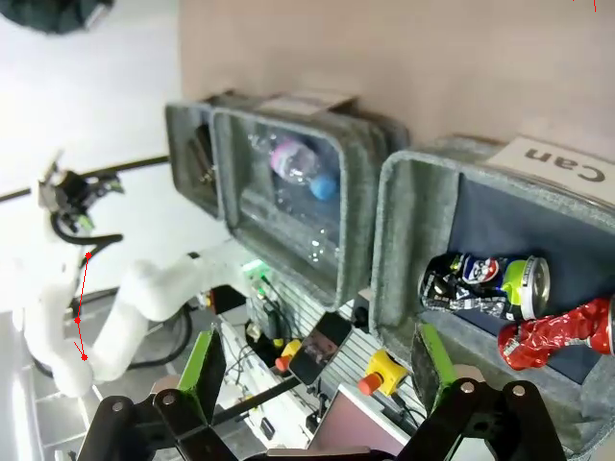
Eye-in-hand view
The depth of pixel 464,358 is 0.35 m.
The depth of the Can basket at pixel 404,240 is 0.34 m.
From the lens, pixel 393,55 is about 0.35 m away.
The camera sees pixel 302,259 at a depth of 0.52 m.
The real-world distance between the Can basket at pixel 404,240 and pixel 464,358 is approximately 0.15 m.
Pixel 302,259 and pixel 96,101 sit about 1.00 m from each other.
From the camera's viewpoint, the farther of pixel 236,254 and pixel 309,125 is pixel 236,254.
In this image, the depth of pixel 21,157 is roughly 0.90 m.
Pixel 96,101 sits 0.99 m from the camera.
